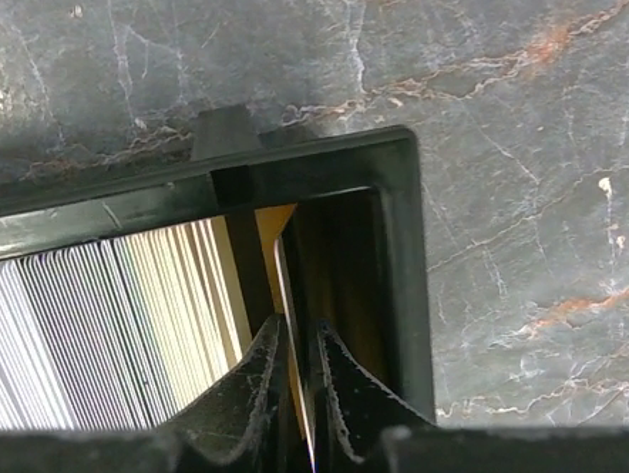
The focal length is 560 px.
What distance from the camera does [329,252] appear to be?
0.504 ft

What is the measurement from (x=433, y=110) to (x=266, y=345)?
0.337 feet

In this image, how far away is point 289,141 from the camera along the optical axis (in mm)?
178

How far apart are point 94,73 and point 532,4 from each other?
135 millimetres

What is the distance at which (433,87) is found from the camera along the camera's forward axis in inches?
7.11

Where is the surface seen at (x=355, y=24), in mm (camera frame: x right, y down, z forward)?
(12, -63, 170)

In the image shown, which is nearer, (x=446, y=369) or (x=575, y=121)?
(x=575, y=121)

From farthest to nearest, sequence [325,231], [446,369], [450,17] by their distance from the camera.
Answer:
[446,369] → [450,17] → [325,231]

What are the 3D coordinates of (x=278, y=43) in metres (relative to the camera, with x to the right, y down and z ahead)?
(-0.011, -0.057, 0.168)

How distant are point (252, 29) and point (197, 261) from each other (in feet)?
0.230

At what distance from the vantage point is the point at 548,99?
18.9 centimetres

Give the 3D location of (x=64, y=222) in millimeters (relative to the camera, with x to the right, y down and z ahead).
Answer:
(-46, -2, 101)

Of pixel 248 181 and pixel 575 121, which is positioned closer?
pixel 248 181

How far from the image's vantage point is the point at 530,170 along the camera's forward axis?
196mm

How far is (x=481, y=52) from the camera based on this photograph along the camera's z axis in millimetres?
179

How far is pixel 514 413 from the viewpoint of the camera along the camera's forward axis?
233 mm

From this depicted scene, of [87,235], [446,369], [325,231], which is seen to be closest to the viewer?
[87,235]

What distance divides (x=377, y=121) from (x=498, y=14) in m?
0.049

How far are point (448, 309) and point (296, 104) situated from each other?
0.095 meters

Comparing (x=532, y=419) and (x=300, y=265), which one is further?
(x=532, y=419)

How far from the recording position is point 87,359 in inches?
7.03

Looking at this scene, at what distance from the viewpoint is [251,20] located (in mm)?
165

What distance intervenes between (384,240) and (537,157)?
10.4cm
